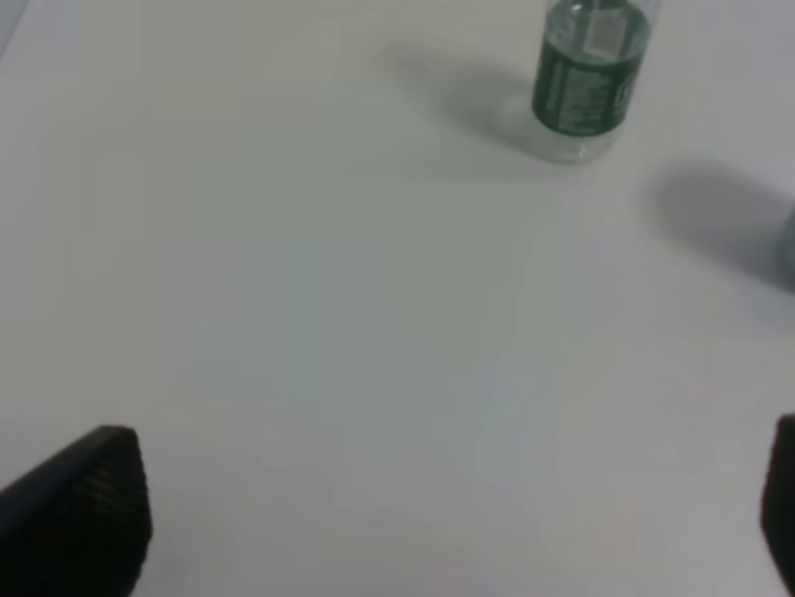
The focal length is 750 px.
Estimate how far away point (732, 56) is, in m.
0.462
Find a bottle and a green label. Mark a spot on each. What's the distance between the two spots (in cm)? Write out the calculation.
Bottle: at (594, 37), depth: about 35.0 cm
Green label: at (580, 98), depth: about 37.3 cm
Gap in the image plane: about 2.2 cm
Depth gap = 37.3 - 35.0 = 2.3 cm
Straight-line distance = sqrt(gap in the image plane^2 + depth gap^2) = sqrt(2.2^2 + 2.3^2) = 3.2 cm
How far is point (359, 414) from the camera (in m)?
0.329
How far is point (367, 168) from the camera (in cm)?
40.7
